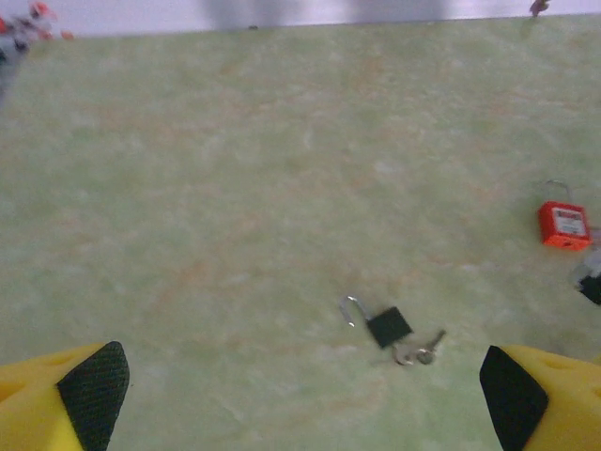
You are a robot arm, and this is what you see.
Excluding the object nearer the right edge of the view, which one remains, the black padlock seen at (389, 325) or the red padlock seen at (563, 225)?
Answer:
the black padlock
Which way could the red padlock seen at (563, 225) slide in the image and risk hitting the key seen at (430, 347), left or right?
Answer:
left
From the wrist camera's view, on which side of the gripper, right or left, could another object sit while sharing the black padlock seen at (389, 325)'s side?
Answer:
right
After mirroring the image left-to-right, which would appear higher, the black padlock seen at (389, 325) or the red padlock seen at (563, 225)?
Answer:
the red padlock
